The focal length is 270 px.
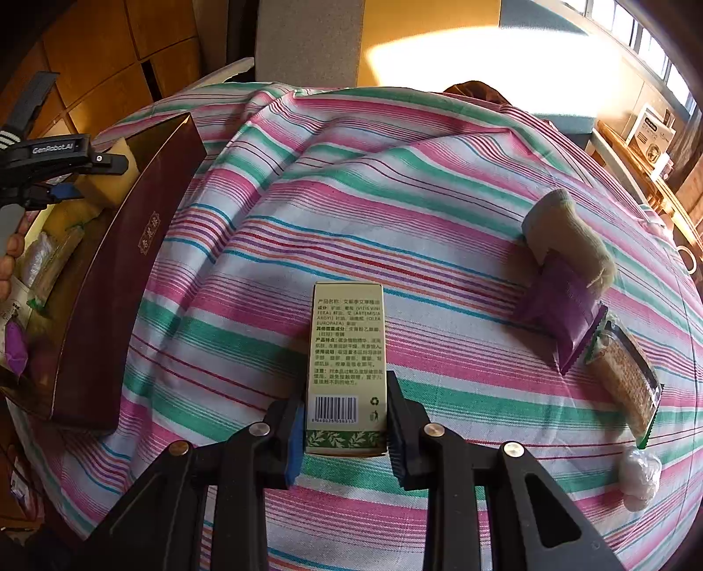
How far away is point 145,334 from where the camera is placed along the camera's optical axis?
0.442 feet

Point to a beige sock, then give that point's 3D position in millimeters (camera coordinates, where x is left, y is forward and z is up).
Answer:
[567,233], at (-144, 126, 48)

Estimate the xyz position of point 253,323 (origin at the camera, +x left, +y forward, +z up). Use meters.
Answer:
(0.049, 0.138, -0.009)

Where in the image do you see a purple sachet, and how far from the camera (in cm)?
(560, 308), 11.9 cm

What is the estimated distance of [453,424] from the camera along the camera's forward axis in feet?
0.39

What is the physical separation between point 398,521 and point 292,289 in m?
0.13

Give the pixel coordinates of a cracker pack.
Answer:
(624,382)

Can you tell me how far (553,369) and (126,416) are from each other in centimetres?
26.8

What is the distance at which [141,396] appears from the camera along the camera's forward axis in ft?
0.40

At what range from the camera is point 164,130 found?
7.35 inches

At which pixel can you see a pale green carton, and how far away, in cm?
[348,365], 10.4 cm

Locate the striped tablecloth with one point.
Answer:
(396, 198)

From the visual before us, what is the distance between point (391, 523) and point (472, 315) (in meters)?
0.12

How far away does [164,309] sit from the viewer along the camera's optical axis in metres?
0.14

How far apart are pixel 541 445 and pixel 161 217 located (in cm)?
29.7

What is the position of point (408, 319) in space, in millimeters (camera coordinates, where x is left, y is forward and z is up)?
(-34, 143, -7)

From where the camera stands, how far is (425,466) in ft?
0.22

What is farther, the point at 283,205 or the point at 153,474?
the point at 283,205

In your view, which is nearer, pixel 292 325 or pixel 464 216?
pixel 292 325

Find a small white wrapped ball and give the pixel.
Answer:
(639,477)

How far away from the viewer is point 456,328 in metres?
0.14

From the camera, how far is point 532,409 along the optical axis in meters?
0.12

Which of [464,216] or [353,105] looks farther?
[353,105]
